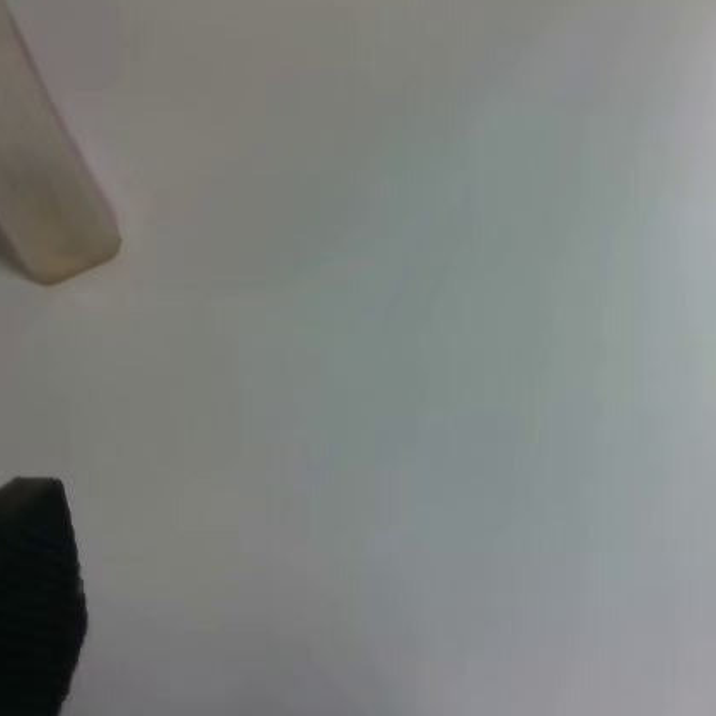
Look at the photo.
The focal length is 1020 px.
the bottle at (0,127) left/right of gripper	Left.
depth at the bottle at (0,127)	439 mm.
